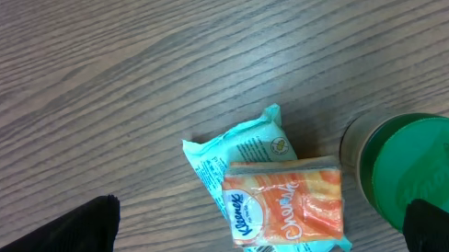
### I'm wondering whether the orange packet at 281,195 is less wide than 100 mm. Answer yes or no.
yes

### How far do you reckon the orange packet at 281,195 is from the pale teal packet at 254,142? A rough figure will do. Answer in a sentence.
distance from the orange packet at 281,195 to the pale teal packet at 254,142 is roughly 41 mm

